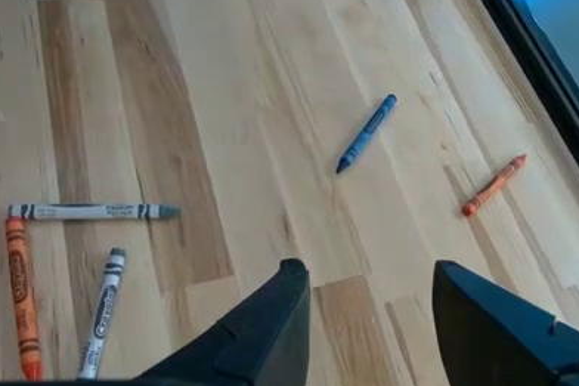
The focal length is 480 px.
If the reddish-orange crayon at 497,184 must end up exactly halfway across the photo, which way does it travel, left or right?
left
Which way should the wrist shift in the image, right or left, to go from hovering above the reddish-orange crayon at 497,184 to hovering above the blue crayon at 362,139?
left
